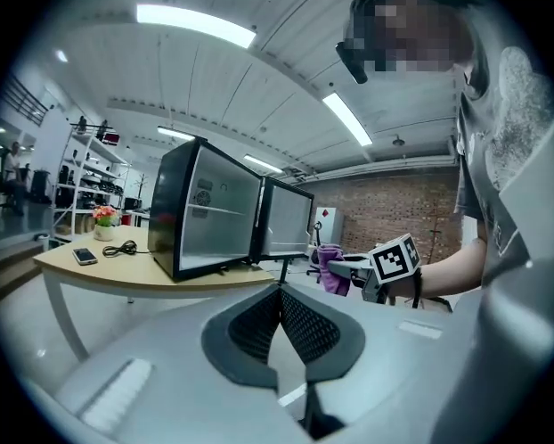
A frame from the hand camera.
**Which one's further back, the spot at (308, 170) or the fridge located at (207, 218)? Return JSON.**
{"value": "spot at (308, 170)"}

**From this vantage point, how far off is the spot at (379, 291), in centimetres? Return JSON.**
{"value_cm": 21.0}

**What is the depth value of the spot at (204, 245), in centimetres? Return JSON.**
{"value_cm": 65.9}

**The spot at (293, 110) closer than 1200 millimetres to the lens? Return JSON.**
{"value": false}

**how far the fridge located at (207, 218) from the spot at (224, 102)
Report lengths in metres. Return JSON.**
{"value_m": 2.350}

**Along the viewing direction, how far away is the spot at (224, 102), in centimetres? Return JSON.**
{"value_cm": 175.9}

